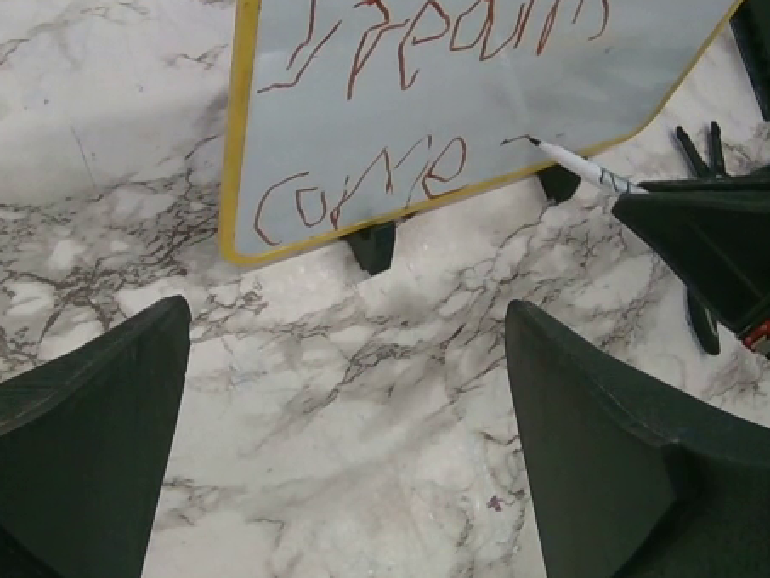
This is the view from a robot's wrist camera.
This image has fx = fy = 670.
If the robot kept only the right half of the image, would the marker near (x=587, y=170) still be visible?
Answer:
yes
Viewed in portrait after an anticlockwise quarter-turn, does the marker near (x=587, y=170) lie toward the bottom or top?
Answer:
top
